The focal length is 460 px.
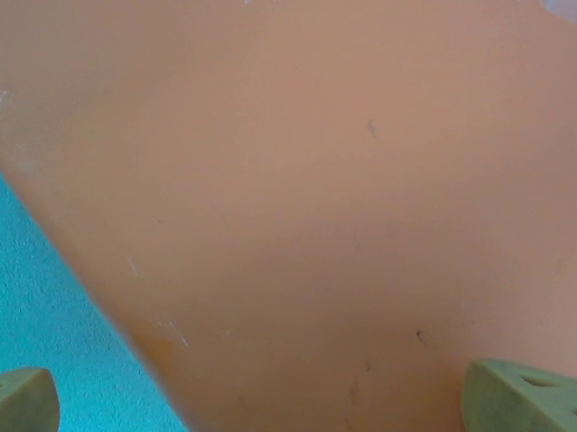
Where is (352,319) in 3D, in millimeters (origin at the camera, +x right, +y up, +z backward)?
(14, -23, -105)

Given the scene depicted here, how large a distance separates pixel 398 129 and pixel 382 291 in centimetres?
3.7

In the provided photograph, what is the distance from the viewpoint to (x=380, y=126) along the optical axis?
10.6cm

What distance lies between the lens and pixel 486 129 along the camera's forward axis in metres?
0.106

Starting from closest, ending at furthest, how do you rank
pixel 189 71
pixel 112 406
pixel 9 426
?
pixel 9 426 → pixel 189 71 → pixel 112 406

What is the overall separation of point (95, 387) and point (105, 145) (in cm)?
9.8

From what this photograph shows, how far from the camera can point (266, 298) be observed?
0.341 ft

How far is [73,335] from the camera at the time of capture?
0.157 meters

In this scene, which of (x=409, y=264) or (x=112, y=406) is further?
(x=112, y=406)

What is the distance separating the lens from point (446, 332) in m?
0.105

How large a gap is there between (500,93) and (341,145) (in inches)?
1.48

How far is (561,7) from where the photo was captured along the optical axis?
109 mm

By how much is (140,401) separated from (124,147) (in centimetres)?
9.9

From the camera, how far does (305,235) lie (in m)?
0.106

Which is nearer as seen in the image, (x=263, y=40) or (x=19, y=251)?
(x=263, y=40)

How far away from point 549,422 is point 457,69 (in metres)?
0.074

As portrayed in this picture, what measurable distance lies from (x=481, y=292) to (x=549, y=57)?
0.056m

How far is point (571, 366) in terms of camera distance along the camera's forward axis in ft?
0.340

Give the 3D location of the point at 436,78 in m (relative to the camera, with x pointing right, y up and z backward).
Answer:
(0.033, 0.031, -0.106)

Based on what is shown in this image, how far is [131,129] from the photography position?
0.101 meters

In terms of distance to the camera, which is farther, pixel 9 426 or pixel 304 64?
pixel 304 64

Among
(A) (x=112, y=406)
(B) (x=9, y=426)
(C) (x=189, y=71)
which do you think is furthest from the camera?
(A) (x=112, y=406)

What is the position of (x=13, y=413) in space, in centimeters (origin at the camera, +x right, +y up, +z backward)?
(-4.9, -3.5, -7.6)
